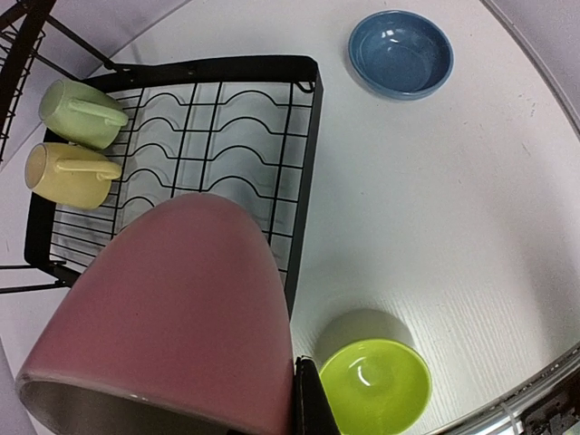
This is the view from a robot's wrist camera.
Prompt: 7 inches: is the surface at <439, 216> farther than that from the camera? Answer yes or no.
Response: Yes

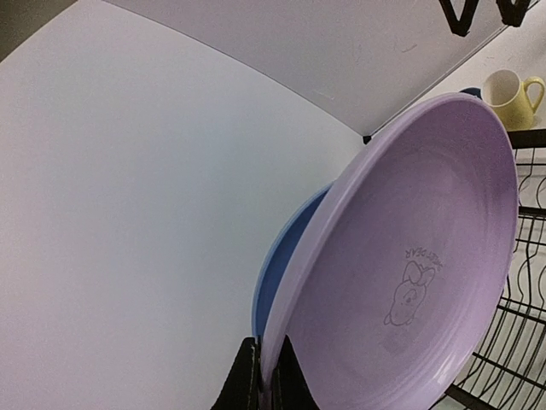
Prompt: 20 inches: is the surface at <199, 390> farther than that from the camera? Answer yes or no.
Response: No

